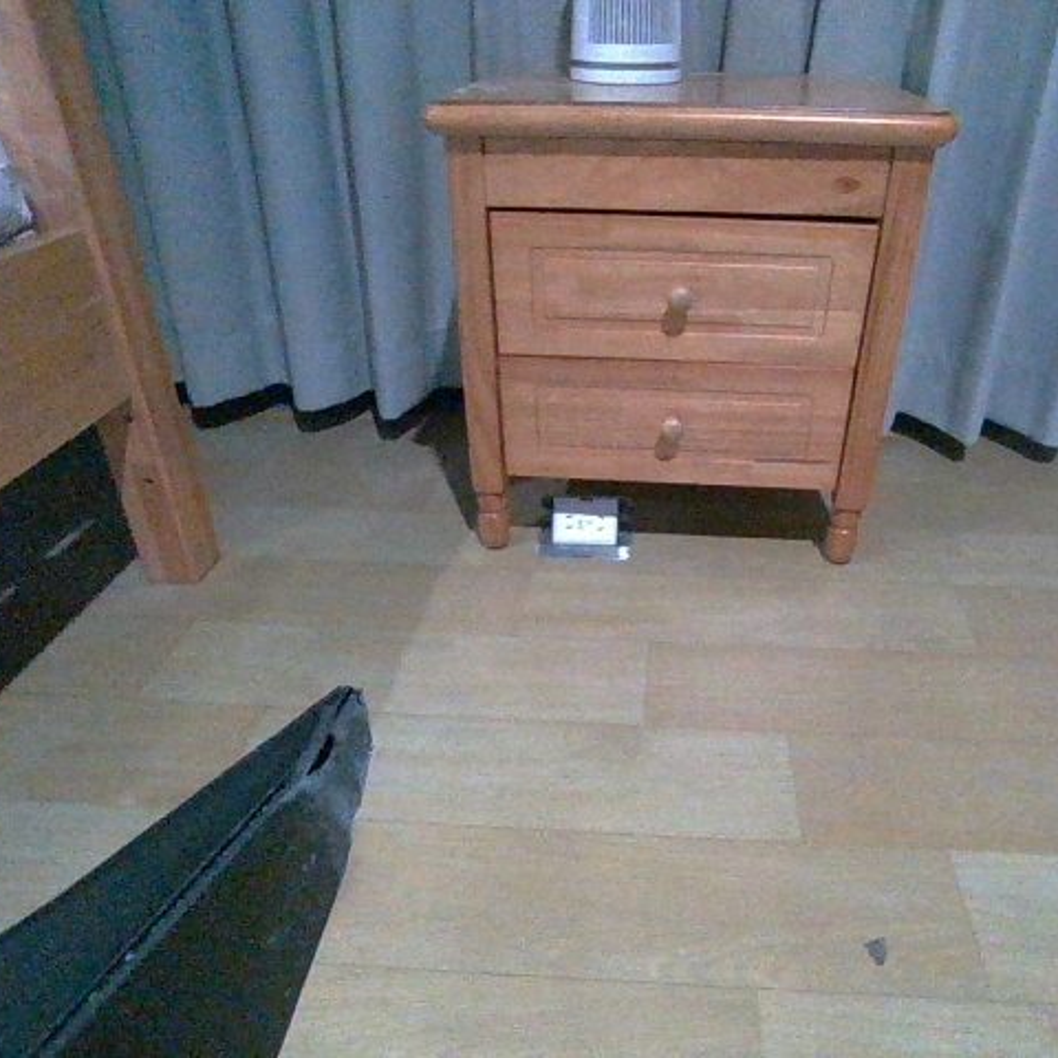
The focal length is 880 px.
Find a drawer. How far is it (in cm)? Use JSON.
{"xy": [589, 285], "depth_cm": 86.9}
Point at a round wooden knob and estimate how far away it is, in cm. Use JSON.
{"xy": [668, 441], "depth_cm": 95.0}
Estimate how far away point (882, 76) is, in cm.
95.4
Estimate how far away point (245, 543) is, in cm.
108.0
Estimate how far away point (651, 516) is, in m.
1.142
